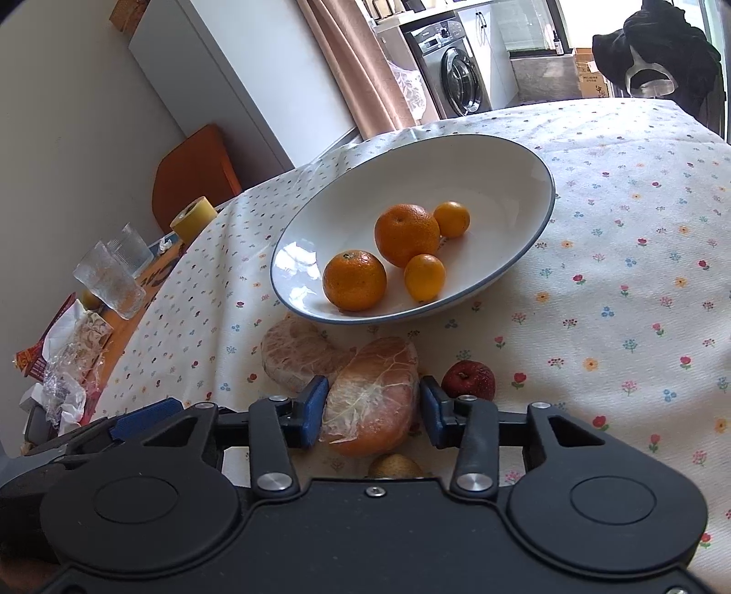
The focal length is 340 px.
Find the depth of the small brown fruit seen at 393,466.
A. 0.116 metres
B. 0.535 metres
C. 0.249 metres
A.
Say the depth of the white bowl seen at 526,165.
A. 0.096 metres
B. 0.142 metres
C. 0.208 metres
C.
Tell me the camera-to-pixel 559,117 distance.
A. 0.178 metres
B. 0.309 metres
B.
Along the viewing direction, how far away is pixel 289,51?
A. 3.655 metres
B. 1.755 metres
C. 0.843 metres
C.
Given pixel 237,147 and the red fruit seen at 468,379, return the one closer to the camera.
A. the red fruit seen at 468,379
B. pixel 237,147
A.
